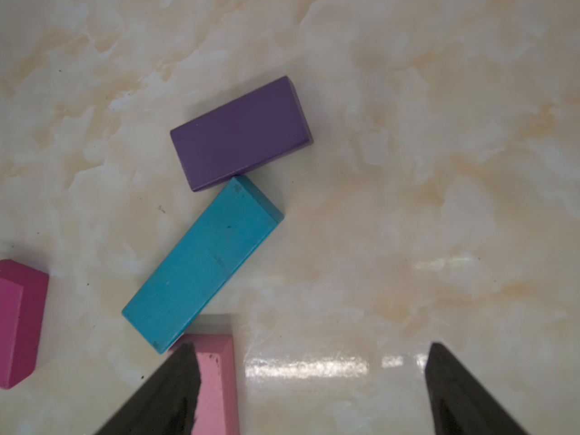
(1) Determine whether the pink block at (215, 402) or the purple block at (241, 133) is closer to the camera.
Solution: the purple block
(2) Work out how far the spot at (170, 286) is from the camera's viewpoint. Give it in meters.
Solution: 0.158 metres
(3) Tell me the distance from the viewpoint to the teal block at (204, 261). Give it in meters.
Solution: 0.152 metres
(4) How far is the spot at (337, 292) to the teal block at (204, 261), in meters?
Solution: 0.067 metres
(5) Give the 3D distance separating the purple block at (241, 133) and the pink block at (215, 402). Give it in meters.
Solution: 0.123 metres
(6) In the actual world, the spot at (203, 421) is how far from the spot at (547, 130), in meters?
Solution: 0.209 metres
(7) Is the spot at (331, 63) more distant from the camera than 0.2 metres?
Solution: no
